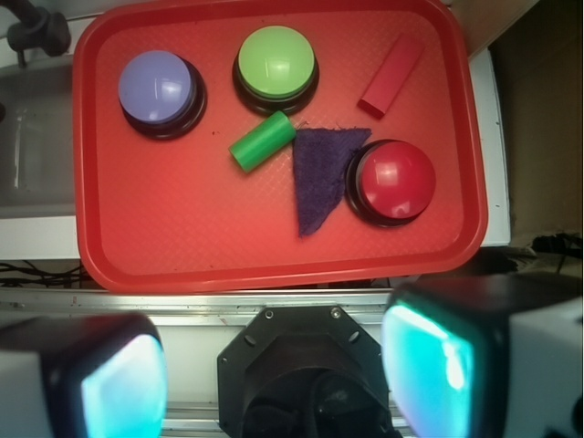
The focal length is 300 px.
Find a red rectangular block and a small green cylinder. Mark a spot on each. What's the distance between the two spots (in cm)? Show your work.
Red rectangular block: at (390, 77), depth ≈ 29.6 cm
Small green cylinder: at (261, 140), depth ≈ 27.6 cm
Offset in the image plane ≈ 14.7 cm
Depth offset = 29.6 − 27.6 = 2.0 cm
Straight-line distance = √(offset in the image plane² + depth offset²) = √(14.7² + 2.0²) = 14.8 cm
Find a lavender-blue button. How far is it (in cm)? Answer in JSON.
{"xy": [157, 88], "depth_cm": 27.0}
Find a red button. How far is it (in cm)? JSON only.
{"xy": [394, 181], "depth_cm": 27.1}
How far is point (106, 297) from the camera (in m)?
0.29
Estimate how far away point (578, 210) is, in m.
0.25
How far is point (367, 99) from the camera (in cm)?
29.4
